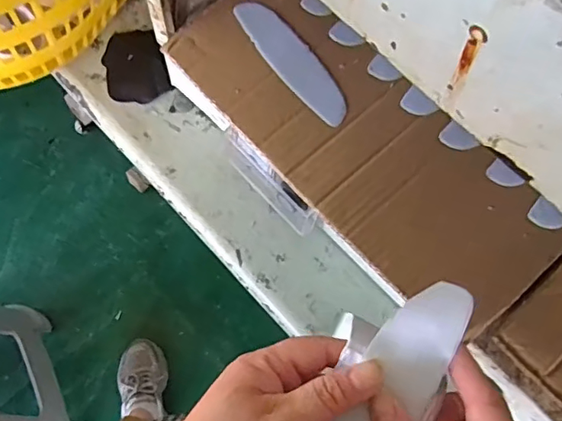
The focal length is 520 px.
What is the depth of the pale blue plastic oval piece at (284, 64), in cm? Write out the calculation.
Opposite edges: (239, 3), (344, 119)
Actual size ≈ 14.8 cm
Size in the image = √((344 − 239)² + (119 − 3)²) = 156 px
Depth = focal length × actual size ÷ size in the image = 520 × 14.8 ÷ 156 = 49.3 cm
